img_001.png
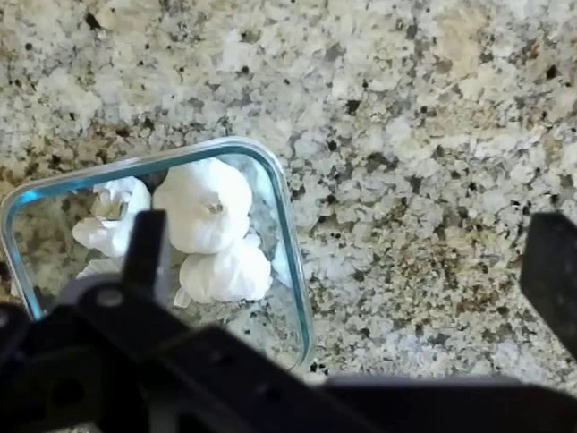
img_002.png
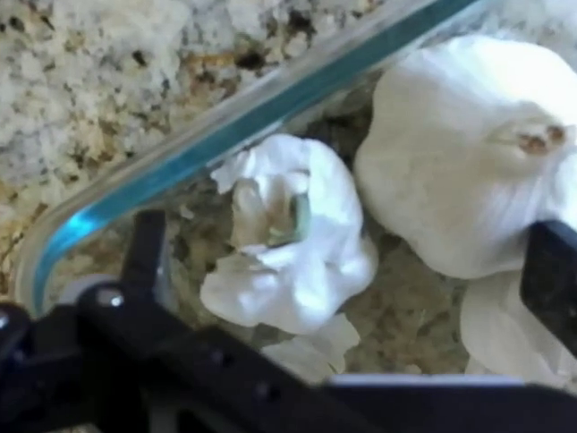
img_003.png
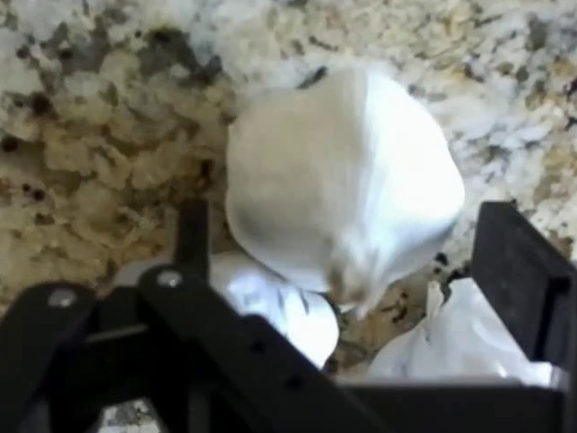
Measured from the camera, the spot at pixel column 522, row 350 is 0.147 m away.
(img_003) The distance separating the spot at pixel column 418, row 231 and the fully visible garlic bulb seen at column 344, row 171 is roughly 0.023 m.
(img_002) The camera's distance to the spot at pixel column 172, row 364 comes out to 0.090 m.
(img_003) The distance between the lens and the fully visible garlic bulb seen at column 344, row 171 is 0.150 m.
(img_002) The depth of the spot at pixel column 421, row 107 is 0.160 m.
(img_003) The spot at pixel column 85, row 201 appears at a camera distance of 0.189 m.
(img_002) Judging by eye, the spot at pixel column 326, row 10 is 0.184 m from the camera.
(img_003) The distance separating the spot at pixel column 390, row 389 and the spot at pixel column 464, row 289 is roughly 0.104 m.
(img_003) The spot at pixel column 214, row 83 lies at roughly 0.177 m from the camera.
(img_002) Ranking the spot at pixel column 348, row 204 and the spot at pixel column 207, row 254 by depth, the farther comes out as the spot at pixel column 207, row 254.
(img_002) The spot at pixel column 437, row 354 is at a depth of 0.218 m.
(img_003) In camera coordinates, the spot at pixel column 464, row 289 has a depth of 0.196 m.
